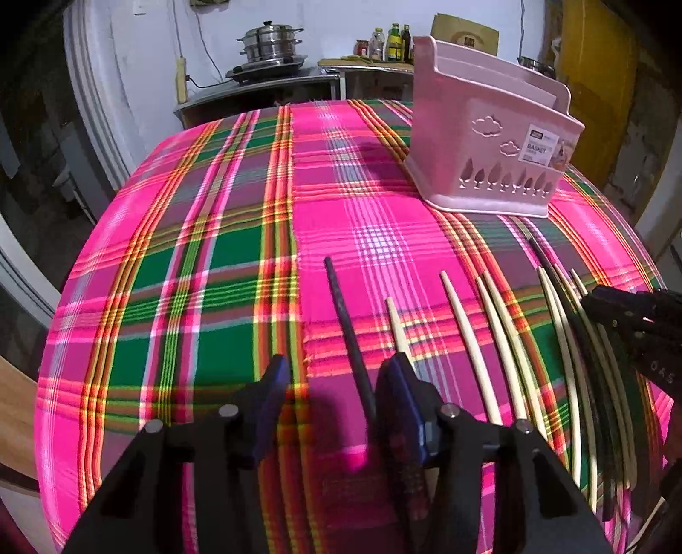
What is the depth value of the spot at pixel <524, 382>? Answer: Depth: 4.3 inches.
Note to self: check how much farther the spot at pixel <240, 198> is from the camera than the spot at pixel <154, 264>. Answer: 1.5 inches, approximately.
So is the spot at pixel <285, 244> further from the camera than 20 inches, would you say? Reply YES or NO. Answer: NO
How far from the camera would you say the spot at pixel <524, 319> is? Answer: Around 5.2 inches.
Which has more distance from the camera: the spot at pixel <510, 386> or the spot at pixel <481, 236>? Answer: The farther one is the spot at pixel <481, 236>.
